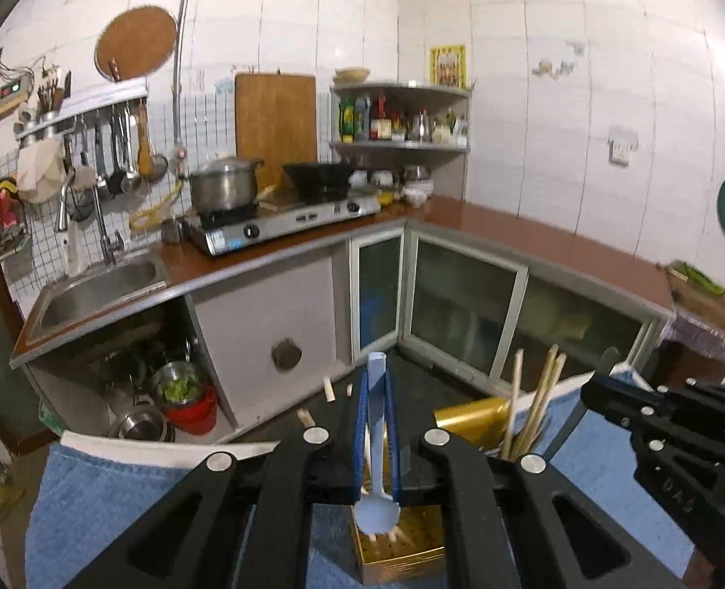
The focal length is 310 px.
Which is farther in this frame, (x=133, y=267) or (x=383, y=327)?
(x=383, y=327)

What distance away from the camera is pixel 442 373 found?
1479mm

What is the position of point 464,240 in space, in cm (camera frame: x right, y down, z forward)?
(37.5, -20.1, 110.1)

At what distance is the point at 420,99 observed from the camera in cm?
144.8

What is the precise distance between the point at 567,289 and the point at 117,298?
1366 millimetres

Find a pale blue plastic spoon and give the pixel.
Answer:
(376, 513)

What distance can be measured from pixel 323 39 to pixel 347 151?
678mm

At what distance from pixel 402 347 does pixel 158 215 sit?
131.5 centimetres

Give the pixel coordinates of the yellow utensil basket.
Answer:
[401,554]

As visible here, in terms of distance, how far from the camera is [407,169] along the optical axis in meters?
1.659

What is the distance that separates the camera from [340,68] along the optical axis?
4.507 feet

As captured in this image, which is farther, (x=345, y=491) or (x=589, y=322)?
(x=589, y=322)

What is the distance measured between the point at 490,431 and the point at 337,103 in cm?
171.2

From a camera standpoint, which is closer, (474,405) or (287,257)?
(474,405)

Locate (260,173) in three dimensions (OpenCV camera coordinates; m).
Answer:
(-0.471, -0.558, 1.305)

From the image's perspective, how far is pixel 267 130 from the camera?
1250 mm

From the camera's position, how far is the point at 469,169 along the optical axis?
1554mm

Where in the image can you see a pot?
[225,186]

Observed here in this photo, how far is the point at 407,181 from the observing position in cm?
167.3

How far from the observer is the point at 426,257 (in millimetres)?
1288
